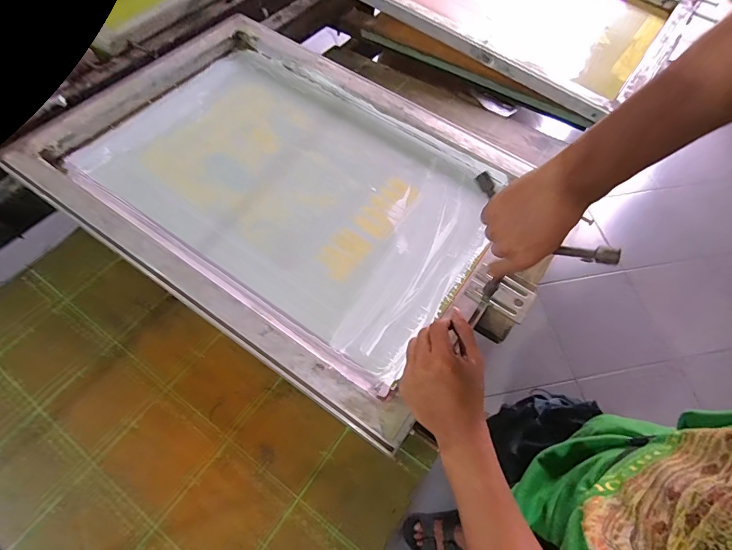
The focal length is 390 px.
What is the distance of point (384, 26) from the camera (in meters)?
0.900

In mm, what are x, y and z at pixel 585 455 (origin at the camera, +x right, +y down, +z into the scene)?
(275, 226, 464)

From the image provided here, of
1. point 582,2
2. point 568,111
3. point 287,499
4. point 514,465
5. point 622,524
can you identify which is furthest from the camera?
point 582,2

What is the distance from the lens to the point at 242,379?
1.587 ft

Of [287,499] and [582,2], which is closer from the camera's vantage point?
[287,499]

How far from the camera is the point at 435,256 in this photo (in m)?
0.558

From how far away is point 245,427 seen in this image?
45.6cm

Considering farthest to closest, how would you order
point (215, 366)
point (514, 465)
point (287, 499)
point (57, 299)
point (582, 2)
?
point (582, 2)
point (514, 465)
point (57, 299)
point (215, 366)
point (287, 499)

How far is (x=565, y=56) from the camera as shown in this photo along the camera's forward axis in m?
1.057

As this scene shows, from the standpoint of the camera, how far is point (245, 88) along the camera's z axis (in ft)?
2.450

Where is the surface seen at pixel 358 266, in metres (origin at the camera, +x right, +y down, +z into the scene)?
(-0.009, -0.011, 0.539)

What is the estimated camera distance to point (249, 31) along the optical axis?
0.797 m

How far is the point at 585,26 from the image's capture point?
0.999 metres

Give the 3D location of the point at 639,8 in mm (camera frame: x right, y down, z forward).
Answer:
(672, -650, 933)

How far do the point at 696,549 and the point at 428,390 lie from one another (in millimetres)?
226

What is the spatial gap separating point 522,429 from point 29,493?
27.30 inches

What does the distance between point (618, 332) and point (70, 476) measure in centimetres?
174.2

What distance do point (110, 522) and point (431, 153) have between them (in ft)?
2.134

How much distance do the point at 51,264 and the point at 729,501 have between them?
2.617ft

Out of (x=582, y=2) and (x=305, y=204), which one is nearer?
(x=305, y=204)

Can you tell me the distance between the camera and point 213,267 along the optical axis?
548 millimetres

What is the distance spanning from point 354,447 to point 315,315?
16.9 centimetres

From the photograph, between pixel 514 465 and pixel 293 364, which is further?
pixel 514 465
